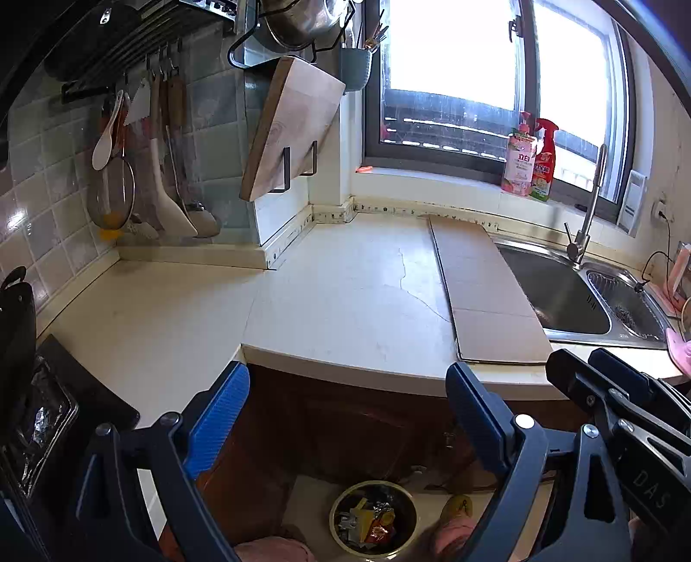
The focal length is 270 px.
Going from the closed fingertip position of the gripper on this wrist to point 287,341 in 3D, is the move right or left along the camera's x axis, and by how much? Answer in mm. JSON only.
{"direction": "left", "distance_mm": 74}

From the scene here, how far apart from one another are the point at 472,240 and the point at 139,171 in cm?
74.8

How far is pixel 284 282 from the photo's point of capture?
1.471 ft

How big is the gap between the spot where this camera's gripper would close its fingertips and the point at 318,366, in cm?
19.9

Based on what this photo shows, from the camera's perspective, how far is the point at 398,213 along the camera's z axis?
2.386 ft

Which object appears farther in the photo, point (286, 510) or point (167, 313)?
point (286, 510)

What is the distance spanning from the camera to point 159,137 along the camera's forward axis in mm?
328

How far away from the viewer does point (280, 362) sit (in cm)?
33.3

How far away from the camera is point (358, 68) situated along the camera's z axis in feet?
1.461

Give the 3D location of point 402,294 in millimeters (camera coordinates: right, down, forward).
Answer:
(94, 2, 420)

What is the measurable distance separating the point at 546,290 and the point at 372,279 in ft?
1.916

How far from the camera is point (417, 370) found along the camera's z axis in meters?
0.300

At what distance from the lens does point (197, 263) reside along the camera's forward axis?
0.510 metres

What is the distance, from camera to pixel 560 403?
292 mm

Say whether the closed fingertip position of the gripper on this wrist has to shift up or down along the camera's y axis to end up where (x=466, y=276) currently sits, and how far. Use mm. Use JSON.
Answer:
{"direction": "up", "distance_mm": 65}

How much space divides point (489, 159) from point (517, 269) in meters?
0.377

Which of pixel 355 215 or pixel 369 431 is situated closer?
pixel 369 431

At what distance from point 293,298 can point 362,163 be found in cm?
57.5

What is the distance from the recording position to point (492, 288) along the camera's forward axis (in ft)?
1.381

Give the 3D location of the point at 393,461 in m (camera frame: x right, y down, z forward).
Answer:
(0.108, 0.363, 0.488)

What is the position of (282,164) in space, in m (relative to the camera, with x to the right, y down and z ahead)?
(-0.104, -0.219, 0.408)

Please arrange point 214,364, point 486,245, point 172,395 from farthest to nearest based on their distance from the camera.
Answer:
point 486,245 > point 214,364 > point 172,395

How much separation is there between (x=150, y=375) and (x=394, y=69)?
0.997 m

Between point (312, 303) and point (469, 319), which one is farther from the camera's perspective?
point (312, 303)

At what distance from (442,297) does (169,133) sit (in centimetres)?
56.4

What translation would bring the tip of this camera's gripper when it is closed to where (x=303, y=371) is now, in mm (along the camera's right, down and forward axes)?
(-52, 66, 201)

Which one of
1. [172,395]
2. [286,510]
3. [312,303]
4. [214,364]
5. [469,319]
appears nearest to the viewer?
[172,395]
